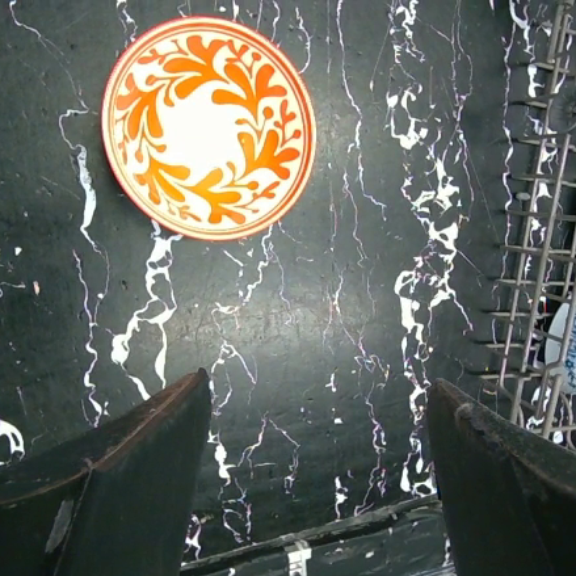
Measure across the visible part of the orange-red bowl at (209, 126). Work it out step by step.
Real size ~ 11.5 cm
Opposite edges: (101, 129), (315, 129)
Size in the image = 315 - 101 = 214 px
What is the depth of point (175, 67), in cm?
28.7
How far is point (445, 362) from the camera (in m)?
0.446
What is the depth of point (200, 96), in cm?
30.6
